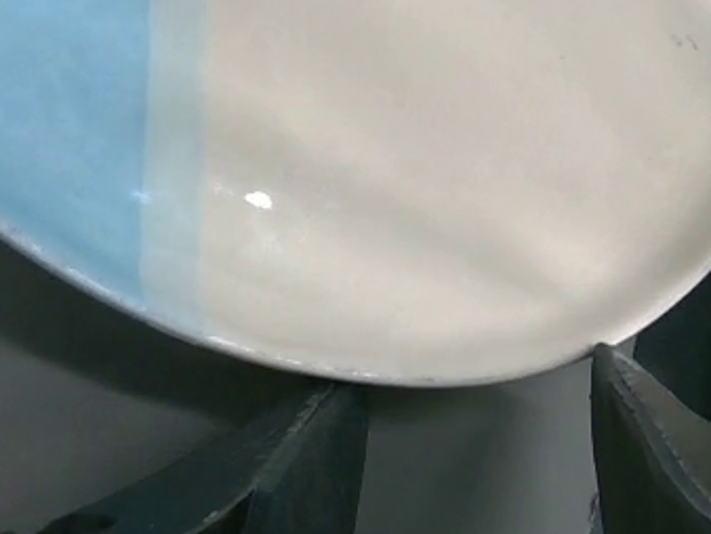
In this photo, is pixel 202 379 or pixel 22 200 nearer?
pixel 22 200

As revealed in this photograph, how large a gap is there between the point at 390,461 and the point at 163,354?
0.05 m

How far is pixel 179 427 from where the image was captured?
144 mm

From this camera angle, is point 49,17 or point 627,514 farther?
point 49,17

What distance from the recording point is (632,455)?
0.10 meters

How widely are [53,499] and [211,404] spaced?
28 millimetres

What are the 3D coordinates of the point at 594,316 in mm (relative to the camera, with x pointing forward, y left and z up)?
(154, -46, -10)

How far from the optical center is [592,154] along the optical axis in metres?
0.17

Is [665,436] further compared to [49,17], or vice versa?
[49,17]

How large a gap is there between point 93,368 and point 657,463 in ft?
0.30

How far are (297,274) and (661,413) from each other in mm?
62

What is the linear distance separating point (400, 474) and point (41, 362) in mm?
65

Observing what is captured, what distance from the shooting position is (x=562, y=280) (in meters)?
0.16

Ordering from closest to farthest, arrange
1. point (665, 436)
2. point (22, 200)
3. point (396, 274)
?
point (665, 436)
point (22, 200)
point (396, 274)

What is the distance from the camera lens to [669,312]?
194 mm

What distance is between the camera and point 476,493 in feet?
0.52

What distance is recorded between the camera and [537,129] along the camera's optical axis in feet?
0.54

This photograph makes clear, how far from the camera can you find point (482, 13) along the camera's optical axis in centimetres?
16.5

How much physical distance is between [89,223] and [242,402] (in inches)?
1.61

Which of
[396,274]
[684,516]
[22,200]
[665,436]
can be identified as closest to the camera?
[684,516]

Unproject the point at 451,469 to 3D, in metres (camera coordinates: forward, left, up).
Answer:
(0.158, -0.019, -0.039)

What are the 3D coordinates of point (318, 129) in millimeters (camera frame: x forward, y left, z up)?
(145, 6, 24)

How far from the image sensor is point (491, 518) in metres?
0.16
